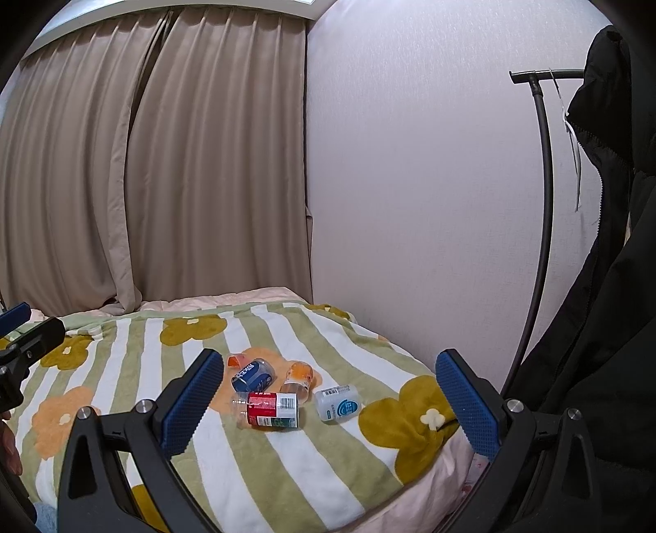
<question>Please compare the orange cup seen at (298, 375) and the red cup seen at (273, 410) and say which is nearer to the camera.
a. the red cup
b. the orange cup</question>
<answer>a. the red cup</answer>
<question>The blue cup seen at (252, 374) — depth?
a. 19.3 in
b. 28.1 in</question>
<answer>a. 19.3 in</answer>
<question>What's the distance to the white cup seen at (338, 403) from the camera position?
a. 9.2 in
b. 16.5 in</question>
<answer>b. 16.5 in</answer>
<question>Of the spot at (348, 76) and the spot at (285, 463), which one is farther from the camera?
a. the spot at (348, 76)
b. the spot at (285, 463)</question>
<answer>a. the spot at (348, 76)</answer>
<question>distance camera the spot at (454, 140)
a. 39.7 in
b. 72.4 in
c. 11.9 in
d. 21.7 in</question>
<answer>d. 21.7 in</answer>
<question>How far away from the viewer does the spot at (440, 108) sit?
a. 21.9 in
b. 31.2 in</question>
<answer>a. 21.9 in</answer>
